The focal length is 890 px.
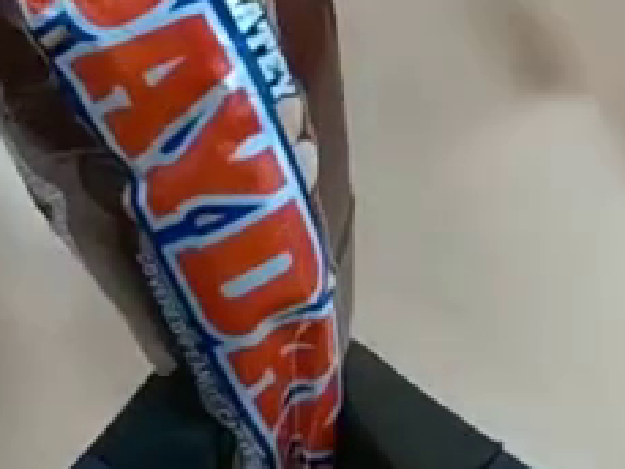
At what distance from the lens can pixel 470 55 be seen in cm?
14.0

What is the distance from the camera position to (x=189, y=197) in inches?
2.82

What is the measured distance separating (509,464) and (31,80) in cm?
5.0

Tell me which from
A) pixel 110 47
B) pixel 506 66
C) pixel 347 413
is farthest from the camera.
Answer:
pixel 506 66

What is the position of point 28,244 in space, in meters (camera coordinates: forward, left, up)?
(0.133, 0.044, -0.001)

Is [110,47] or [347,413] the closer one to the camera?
[110,47]

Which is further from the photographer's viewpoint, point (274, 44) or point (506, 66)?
point (506, 66)

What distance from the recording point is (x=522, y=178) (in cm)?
14.4

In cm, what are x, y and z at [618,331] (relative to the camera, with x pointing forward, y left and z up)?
(14.9, -4.9, -1.6)

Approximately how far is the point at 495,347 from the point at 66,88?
0.10 m

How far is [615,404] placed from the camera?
15.1 cm

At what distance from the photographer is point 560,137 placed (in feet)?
0.47

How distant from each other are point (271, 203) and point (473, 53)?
7.6 centimetres

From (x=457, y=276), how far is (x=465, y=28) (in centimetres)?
3.8

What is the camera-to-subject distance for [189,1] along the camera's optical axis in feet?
0.22

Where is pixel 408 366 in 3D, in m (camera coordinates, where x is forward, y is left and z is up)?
(0.145, -0.015, -0.021)

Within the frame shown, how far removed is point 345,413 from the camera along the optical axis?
87 mm

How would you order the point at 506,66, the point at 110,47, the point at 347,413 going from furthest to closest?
1. the point at 506,66
2. the point at 347,413
3. the point at 110,47

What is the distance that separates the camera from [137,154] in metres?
0.07

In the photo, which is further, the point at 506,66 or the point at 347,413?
the point at 506,66

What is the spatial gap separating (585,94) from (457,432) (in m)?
0.08

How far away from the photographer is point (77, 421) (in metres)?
0.14
